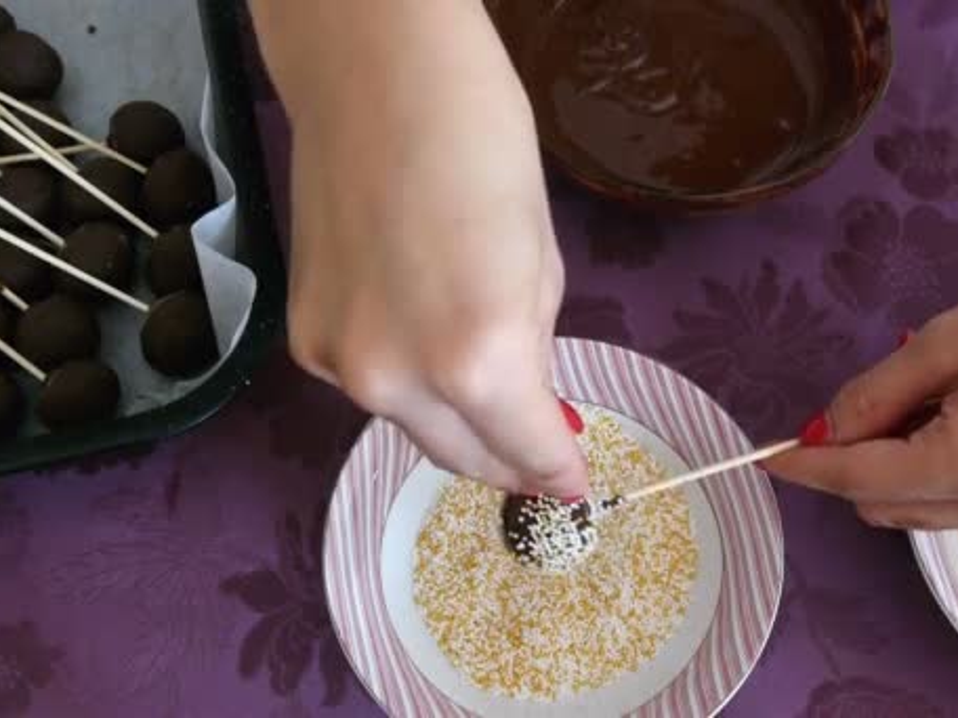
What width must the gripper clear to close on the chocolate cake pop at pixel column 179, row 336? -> Approx. 3.4 cm.
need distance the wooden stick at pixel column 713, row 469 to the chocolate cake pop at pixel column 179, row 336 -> Approx. 22.3 cm.
